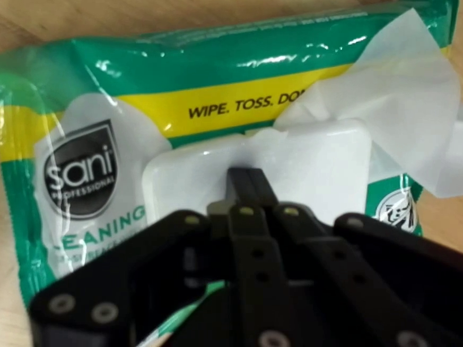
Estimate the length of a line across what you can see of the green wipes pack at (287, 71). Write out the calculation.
Real size: about 22.6 cm
Edge pixels: (3, 177), (457, 9)
Size in pixels = sqrt((457 - 3)^2 + (177 - 9)^2) = 484 px
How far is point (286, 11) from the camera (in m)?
0.202
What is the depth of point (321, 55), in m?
0.169
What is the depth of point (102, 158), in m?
0.149
